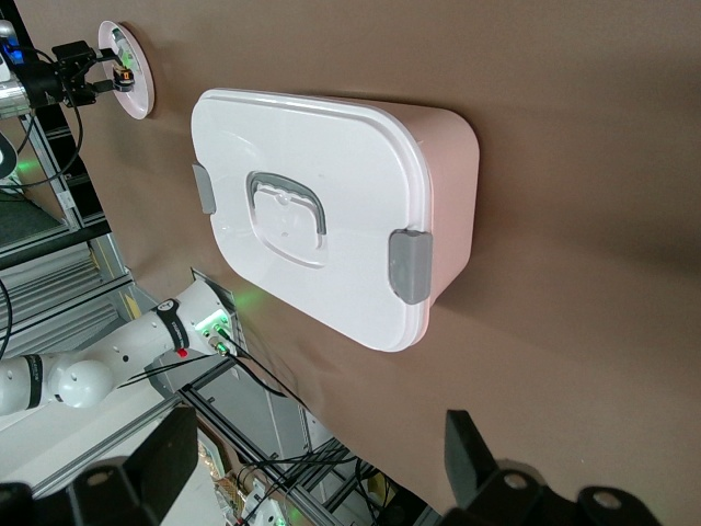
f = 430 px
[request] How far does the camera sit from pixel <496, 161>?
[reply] approx. 42.5 centimeters
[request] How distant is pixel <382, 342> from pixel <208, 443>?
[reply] approx. 166.9 centimeters
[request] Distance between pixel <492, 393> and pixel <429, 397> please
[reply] approx. 12.4 centimeters
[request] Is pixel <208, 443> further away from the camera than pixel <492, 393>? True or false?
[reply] true
